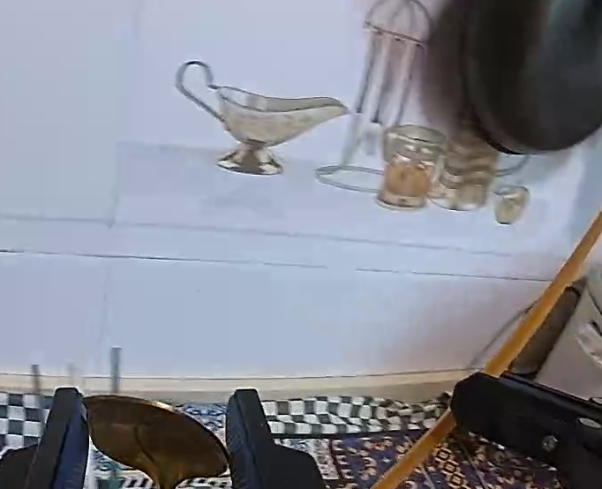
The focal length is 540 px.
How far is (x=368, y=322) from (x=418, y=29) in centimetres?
28.0

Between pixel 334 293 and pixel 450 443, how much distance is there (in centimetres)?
24.2

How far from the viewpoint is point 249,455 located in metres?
0.099

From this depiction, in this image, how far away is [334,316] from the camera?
20.23 inches

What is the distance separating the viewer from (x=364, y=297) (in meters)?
0.516

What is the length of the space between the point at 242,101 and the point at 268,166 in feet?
0.185

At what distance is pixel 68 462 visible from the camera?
0.091m

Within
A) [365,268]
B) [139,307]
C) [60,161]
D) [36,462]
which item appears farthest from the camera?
[365,268]

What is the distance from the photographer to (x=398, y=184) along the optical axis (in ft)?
1.526

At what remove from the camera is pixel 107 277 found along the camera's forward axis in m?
0.409

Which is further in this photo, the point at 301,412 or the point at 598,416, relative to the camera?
the point at 301,412

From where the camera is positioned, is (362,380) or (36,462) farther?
(362,380)

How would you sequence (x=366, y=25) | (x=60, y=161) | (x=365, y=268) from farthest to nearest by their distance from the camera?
(x=365, y=268)
(x=366, y=25)
(x=60, y=161)

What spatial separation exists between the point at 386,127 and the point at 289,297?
17.1 centimetres

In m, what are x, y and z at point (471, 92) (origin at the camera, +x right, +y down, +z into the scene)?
(0.138, -0.116, 0.400)

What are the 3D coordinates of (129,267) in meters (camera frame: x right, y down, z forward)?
(-0.134, 0.017, 0.412)

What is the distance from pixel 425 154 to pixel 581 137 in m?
0.157

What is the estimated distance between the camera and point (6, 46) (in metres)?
0.298

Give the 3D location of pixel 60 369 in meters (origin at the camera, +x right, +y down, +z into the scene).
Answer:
(-0.209, 0.111, 0.435)

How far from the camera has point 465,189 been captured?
495 millimetres

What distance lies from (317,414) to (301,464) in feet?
1.495

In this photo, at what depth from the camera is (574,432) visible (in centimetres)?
13.6

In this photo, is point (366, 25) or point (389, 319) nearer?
point (366, 25)
